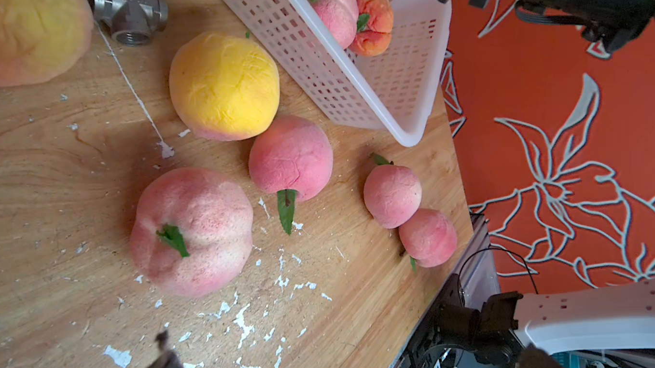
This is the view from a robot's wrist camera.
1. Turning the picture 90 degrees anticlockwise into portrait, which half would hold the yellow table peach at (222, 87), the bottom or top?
Bottom
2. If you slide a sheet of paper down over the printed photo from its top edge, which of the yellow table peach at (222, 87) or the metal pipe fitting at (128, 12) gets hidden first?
The metal pipe fitting
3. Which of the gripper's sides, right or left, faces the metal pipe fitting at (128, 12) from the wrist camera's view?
Left
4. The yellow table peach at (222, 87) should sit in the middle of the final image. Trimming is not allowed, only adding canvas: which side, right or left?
Left
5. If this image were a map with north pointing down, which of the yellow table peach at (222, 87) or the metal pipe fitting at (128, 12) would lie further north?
The yellow table peach
